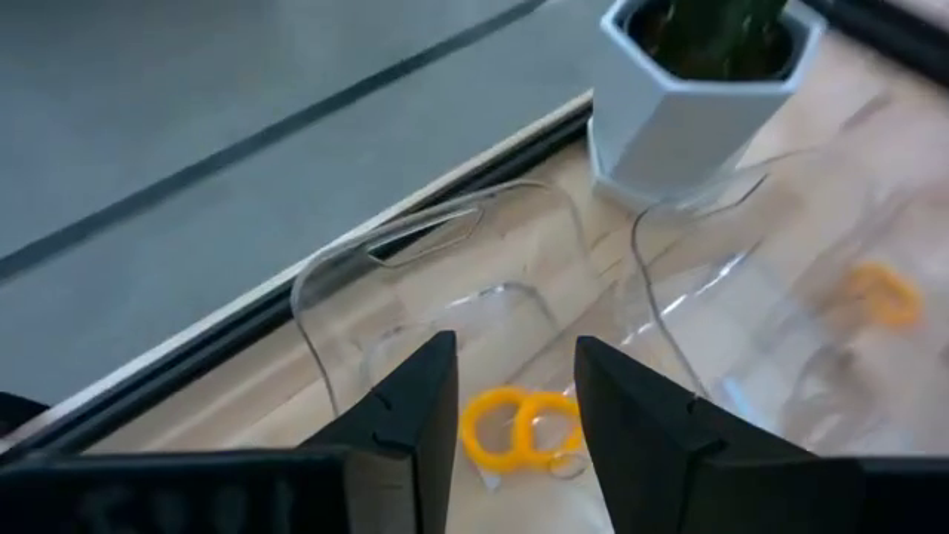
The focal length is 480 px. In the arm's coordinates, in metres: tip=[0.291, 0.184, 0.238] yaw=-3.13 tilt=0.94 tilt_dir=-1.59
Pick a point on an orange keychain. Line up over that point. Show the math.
Orange keychain: at (518, 427)
Going straight down, the gripper lands at: (481, 506)
Gap right in the image ≈ 0.024 m
Gap up in the image ≈ 0.046 m
Image right, in the arm's axes = (cos(yaw), sin(yaw)) = (cos(-3.13), sin(-3.13)) = (-1.000, -0.012)
Image up, in the arm's axes = (-sin(yaw), cos(yaw)) = (0.012, -1.000)
Move = gap right × image right + gap up × image up = 0.024 × (-1.000, -0.012) + 0.046 × (0.012, -1.000) = (-0.023, -0.046) m
Goal = tip + move = (0.291, 0.184) + (-0.023, -0.046) = (0.268, 0.138) m
Distance to move = √((-0.023)² + (-0.046)²) = 0.051 m
Already lined up (within 0.02 m)? 0.051 ≥ 0.02, so no
